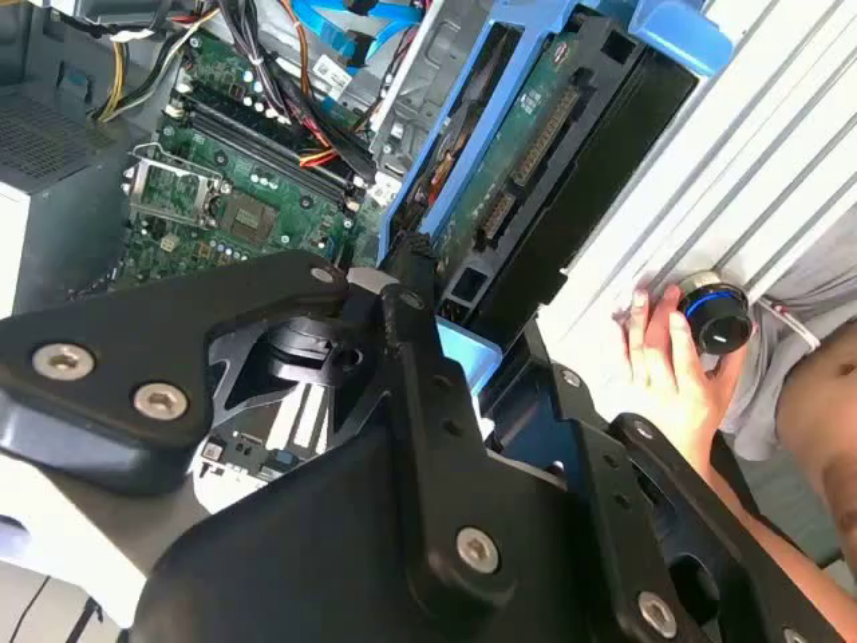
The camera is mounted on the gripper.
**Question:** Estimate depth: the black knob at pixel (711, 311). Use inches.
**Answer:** The black knob at pixel (711, 311) has a depth from the camera of 18.1 inches.

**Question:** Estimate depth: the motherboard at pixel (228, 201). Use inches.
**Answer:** The motherboard at pixel (228, 201) has a depth from the camera of 17.5 inches.

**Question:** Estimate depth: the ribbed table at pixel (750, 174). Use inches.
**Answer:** The ribbed table at pixel (750, 174) has a depth from the camera of 17.4 inches.

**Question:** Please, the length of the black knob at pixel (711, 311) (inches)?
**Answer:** The object referred to as the black knob at pixel (711, 311) is roughly 3.0 inches long.

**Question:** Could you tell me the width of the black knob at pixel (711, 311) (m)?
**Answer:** The black knob at pixel (711, 311) is approximately 0.054 meters in width.

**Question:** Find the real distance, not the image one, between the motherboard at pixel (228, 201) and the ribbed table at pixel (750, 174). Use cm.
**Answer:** The Euclidean distance from the motherboard at pixel (228, 201) to the ribbed table at pixel (750, 174) measures 43.9 centimeters.

